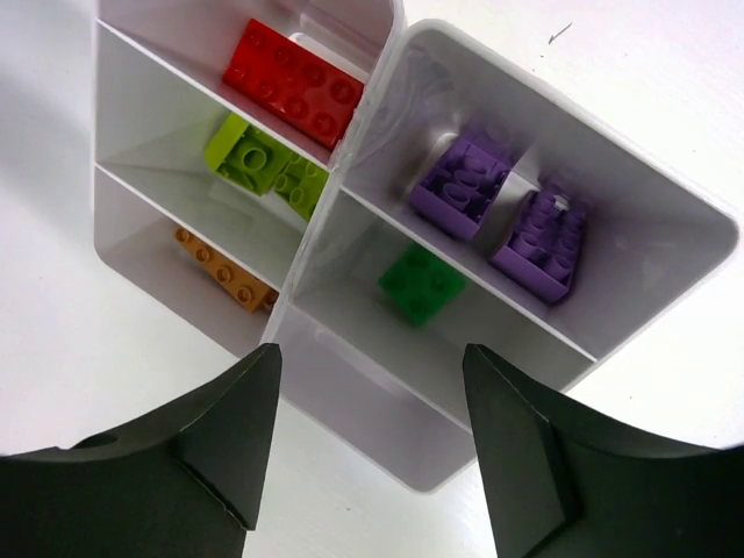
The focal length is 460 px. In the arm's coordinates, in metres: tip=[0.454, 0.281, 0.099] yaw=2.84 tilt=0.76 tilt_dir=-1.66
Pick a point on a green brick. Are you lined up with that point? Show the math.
Green brick: pixel (300, 183)
Going straight down, the gripper lands at: (404, 309)
Gap right in the image ≈ -0.055 m
Gap up in the image ≈ 0.063 m
Image right, in the arm's axes = (cos(yaw), sin(yaw)) = (cos(2.84), sin(2.84)) = (-0.955, 0.297)
Image up, in the arm's axes = (-sin(yaw), cos(yaw)) = (-0.297, -0.955)
Move = gap right · image right + gap up · image up = -0.055 · (-0.955, 0.297) + 0.063 · (-0.297, -0.955) = (0.034, -0.076) m
Target = tip + move = (0.454, 0.281) + (0.034, -0.076) = (0.488, 0.205) m
Distance to move = √(0.034² + (-0.076)²) = 0.083 m
Lined up (within 0.02 m)? 0.083 ≥ 0.02, so no
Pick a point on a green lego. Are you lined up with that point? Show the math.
Green lego: pixel (420, 281)
Going straight down, the gripper lands at: (404, 309)
Gap right in the image ≈ 0.007 m
Gap up in the image ≈ 0.014 m
Image right, in the arm's axes = (cos(yaw), sin(yaw)) = (cos(2.84), sin(2.84)) = (-0.955, 0.297)
Image up, in the arm's axes = (-sin(yaw), cos(yaw)) = (-0.297, -0.955)
Move = gap right · image right + gap up · image up = 0.007 · (-0.955, 0.297) + 0.014 · (-0.297, -0.955) = (-0.011, -0.011) m
Target = tip + move = (0.454, 0.281) + (-0.011, -0.011) = (0.443, 0.270) m
Distance to move = √((-0.011)² + (-0.011)²) = 0.016 m
Lined up (within 0.02 m)? 0.016 < 0.02, so yes
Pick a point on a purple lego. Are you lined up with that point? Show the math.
Purple lego: pixel (538, 256)
Going straight down, the gripper lands at: (404, 309)
Gap right in the image ≈ 0.059 m
Gap up in the image ≈ 0.028 m
Image right, in the arm's axes = (cos(yaw), sin(yaw)) = (cos(2.84), sin(2.84)) = (-0.955, 0.297)
Image up, in the arm's axes = (-sin(yaw), cos(yaw)) = (-0.297, -0.955)
Move = gap right · image right + gap up · image up = 0.059 · (-0.955, 0.297) + 0.028 · (-0.297, -0.955) = (-0.065, -0.009) m
Target = tip + move = (0.454, 0.281) + (-0.065, -0.009) = (0.389, 0.272) m
Distance to move = √((-0.065)² + (-0.009)²) = 0.066 m
Lined up (within 0.02 m)? 0.066 ≥ 0.02, so no
